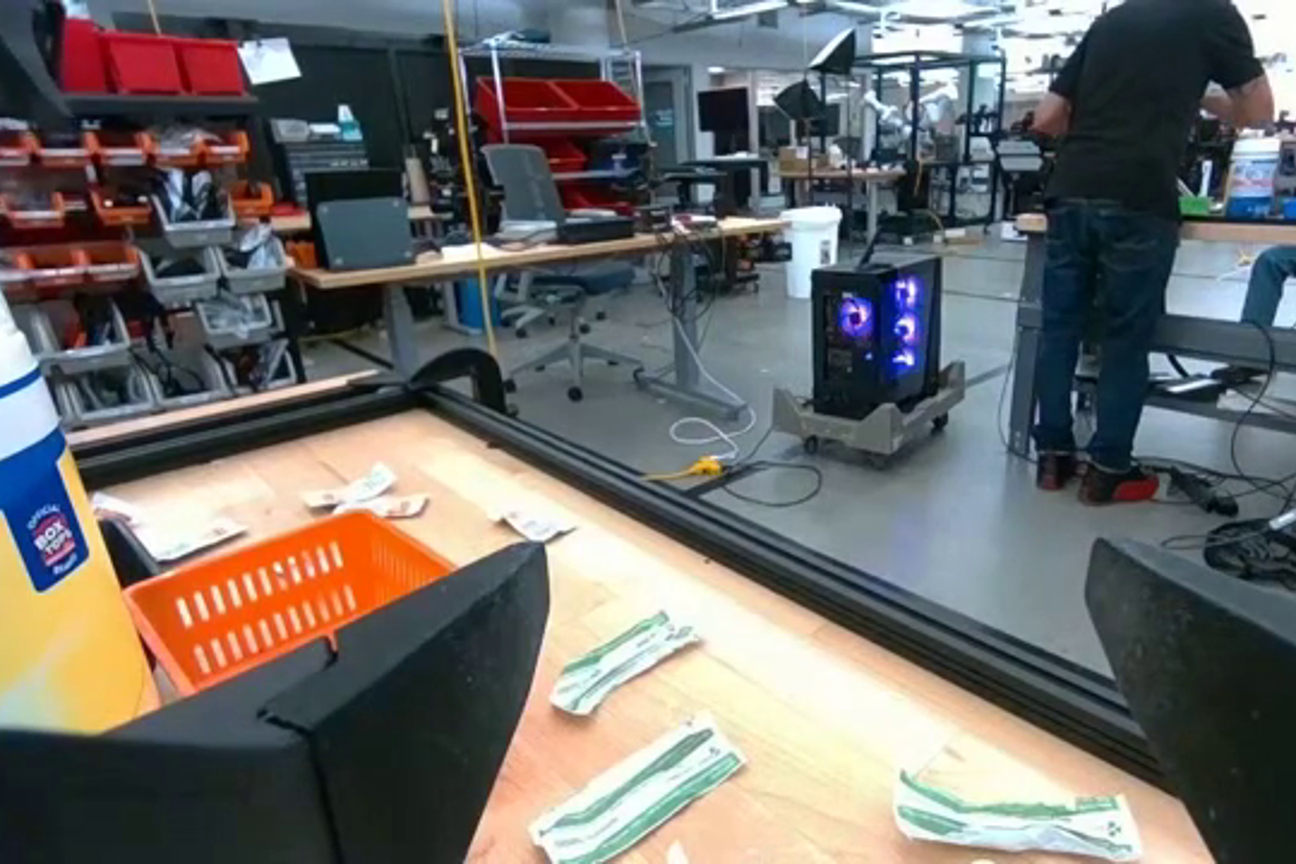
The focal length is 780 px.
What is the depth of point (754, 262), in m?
3.803
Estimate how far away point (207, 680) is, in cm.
35.8
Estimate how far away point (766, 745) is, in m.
0.322
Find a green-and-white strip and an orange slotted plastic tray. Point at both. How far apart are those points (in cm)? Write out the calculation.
Green-and-white strip: pixel (1086, 826), depth ≈ 26.3 cm
Orange slotted plastic tray: pixel (248, 603), depth ≈ 37.5 cm
Difference in the image plane ≈ 36.0 cm
Depth difference = 37.5 - 26.3 = 11.2 cm
Distance = sqrt(difference in the image plane^2 + depth difference^2) = sqrt(36.0^2 + 11.2^2) = 37.7 cm
